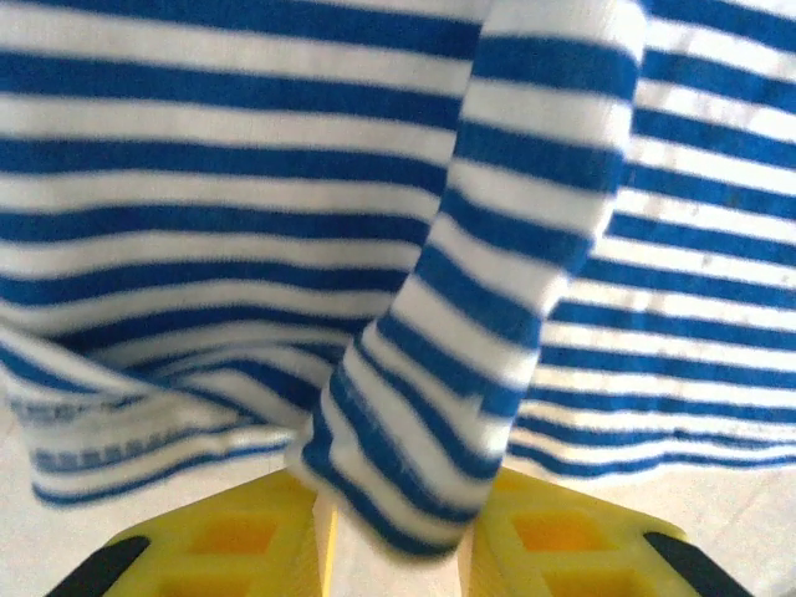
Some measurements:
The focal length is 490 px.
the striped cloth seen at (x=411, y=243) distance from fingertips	5 cm
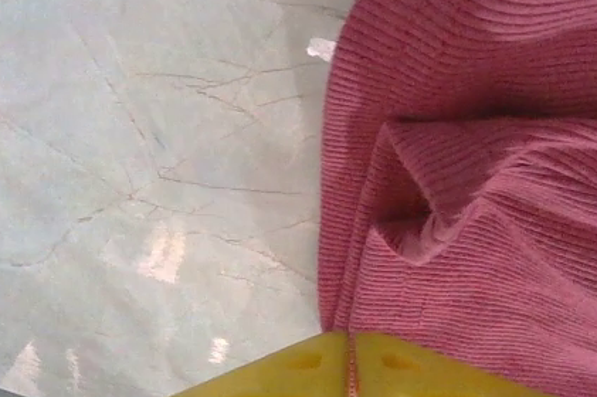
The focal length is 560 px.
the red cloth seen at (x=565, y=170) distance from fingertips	5 cm
